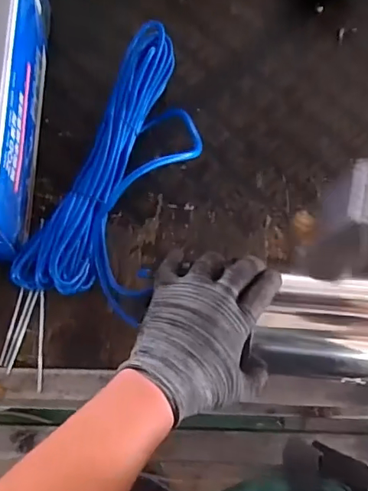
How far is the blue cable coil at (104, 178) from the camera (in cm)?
61.9
